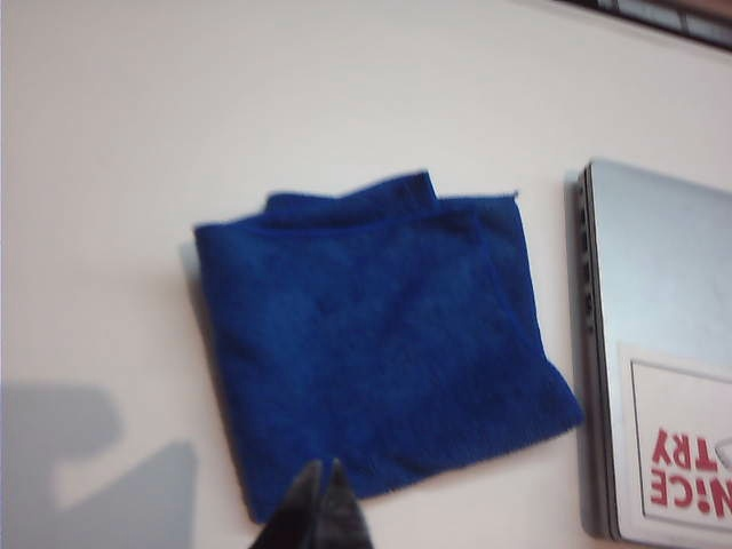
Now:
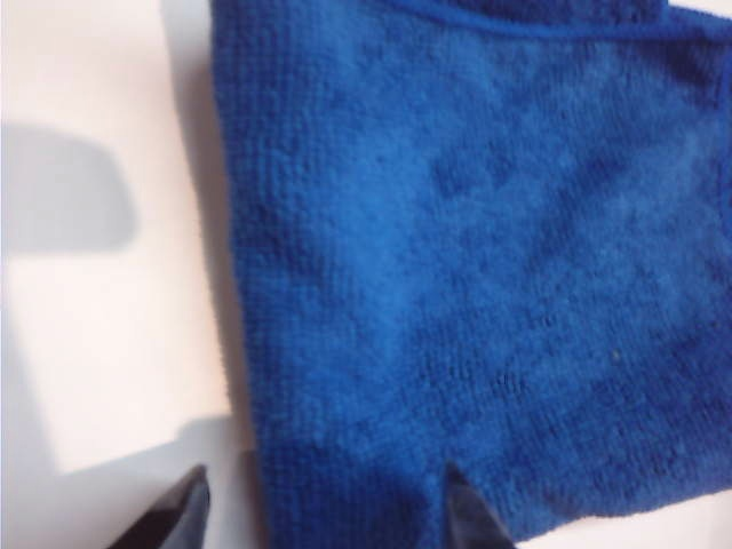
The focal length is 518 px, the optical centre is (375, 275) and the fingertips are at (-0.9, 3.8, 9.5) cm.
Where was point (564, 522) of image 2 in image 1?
[413, 475]
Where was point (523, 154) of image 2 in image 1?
[368, 287]
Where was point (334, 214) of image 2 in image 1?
[259, 330]
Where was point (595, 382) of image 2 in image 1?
[424, 397]
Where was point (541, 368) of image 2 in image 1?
[390, 393]
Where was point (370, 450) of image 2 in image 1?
[292, 440]
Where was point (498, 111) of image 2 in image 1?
[350, 269]
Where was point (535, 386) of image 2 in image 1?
[387, 403]
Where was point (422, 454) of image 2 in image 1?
[324, 442]
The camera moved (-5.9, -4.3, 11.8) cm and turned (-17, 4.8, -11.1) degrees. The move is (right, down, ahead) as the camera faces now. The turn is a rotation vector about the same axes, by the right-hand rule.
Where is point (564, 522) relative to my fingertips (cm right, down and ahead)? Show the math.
Match in image 1: (413, 475)
Lens distortion: small
With the camera's turn undone = (413, 475) rotated by (17, -4.8, 11.1) degrees = (346, 312)
Disparity in x = 346 - 564 = -218 px
Pixels from centre = 346 - 375 = -29 px
Depth = (focal length × move right - pixels from centre × move ahead) / disparity = (518 × (-5.9) - (-29) × 11.8) / (-218) = (-3056.2 - (-342.2)) / (-218) = -2714 / (-218) = 12.4 cm
Right of the camera = (x - centre x) × depth / focal length = (564 - 375) × 12.4 / 518 = 4.5 cm
Down from the camera = (y - centre y) × depth / focal length = (522 - 275) × 12.4 / 518 = 5.9 cm
From the fingertips = (right, down, depth) - fingertips = (4.5, 5.9, 12.4) - (-0.9, 3.8, 9.5) = (5.4, 2.1, 2.9) cm
Between the fingers? no
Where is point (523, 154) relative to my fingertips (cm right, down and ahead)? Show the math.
Match in image 1: (368, 287)
Lens distortion: small
With the camera's turn undone = (368, 287) rotated by (17, -4.8, 11.1) degrees = (336, 124)
Disparity in x = 336 - 523 = -187 px
Pixels from centre = 336 - 375 = -39 px
Depth = (focal length × move right - pixels from centre × move ahead) / disparity = (518 × (-5.9) - (-39) × 11.8) / (-187) = (-3056.2 - (-460.2)) / (-187) = -2596 / (-187) = 13.9 cm
Right of the camera = (x - centre x) × depth / focal length = (523 - 375) × 13.9 / 518 = 4.0 cm
Down from the camera = (y - centre y) × depth / focal length = (154 - 275) × 13.9 / 518 = -3.2 cm
From the fingertips = (right, down, depth) - fingertips = (4.0, -3.2, 13.9) - (-0.9, 3.8, 9.5) = (4.9, -7.0, 4.4) cm
Between the fingers? no
